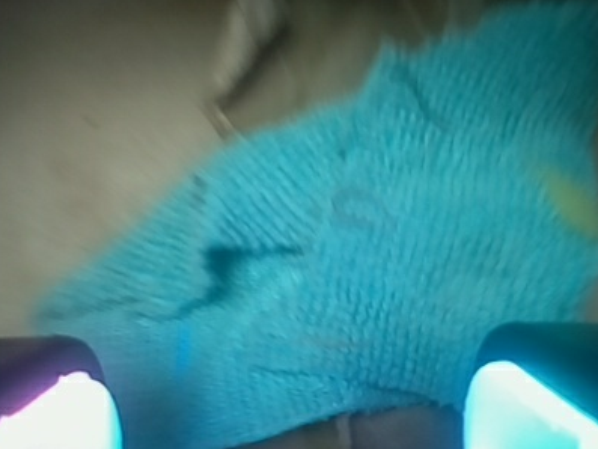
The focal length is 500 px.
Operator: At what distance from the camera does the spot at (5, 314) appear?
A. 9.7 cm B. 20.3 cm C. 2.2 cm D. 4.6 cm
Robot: A
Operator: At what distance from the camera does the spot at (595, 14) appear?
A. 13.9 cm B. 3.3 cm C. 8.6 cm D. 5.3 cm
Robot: C
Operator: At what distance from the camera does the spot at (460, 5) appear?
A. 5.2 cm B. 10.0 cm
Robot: B
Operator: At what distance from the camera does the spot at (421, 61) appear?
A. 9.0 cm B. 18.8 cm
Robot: A
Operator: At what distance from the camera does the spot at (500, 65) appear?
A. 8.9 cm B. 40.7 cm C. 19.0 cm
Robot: A
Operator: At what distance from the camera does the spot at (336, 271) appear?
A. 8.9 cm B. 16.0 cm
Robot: A
